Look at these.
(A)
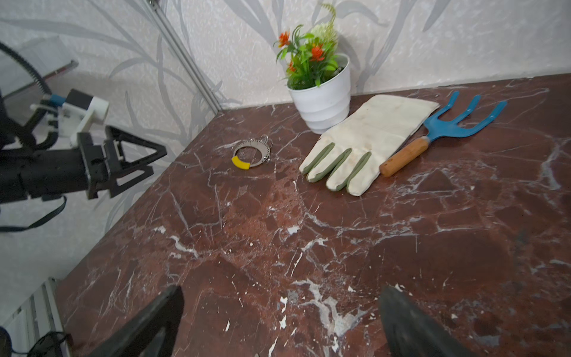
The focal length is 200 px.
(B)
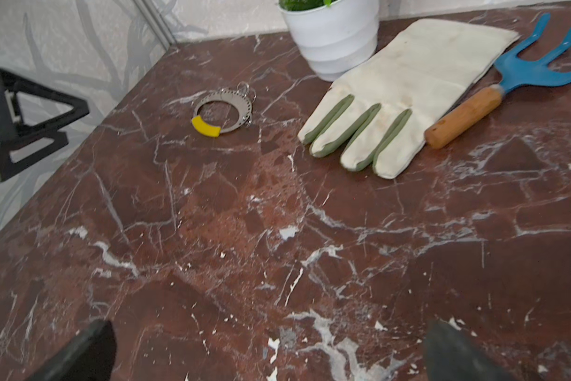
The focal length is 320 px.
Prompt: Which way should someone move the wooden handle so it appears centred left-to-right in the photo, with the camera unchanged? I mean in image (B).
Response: Left

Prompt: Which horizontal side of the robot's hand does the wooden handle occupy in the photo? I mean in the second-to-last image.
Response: Right

